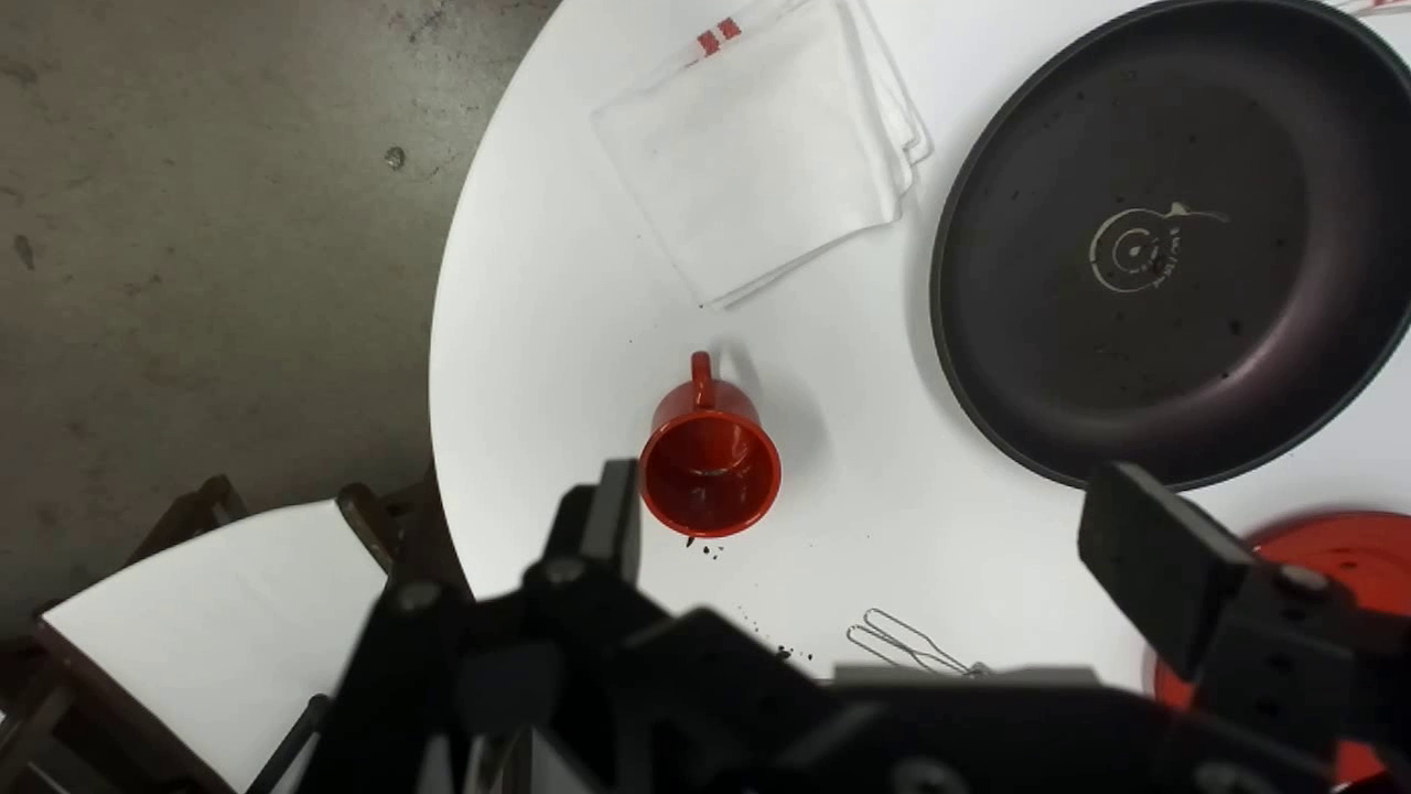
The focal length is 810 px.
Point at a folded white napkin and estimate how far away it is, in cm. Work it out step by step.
Location: (760, 167)
Edge pixels: (637, 204), (896, 74)
Size in pixels = √((896 − 637)² + (204 − 74)²) = 290 px
Physical size ≈ 18.0 cm
Depth = focal length × physical size ÷ size in pixels = 810 × 18.0 ÷ 290 = 50.3 cm
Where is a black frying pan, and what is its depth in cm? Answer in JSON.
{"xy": [1169, 244], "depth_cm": 54.6}
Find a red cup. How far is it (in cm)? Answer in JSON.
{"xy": [711, 474], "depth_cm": 58.6}
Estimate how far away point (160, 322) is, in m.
1.280
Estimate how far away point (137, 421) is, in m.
1.337
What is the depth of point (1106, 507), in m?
0.153
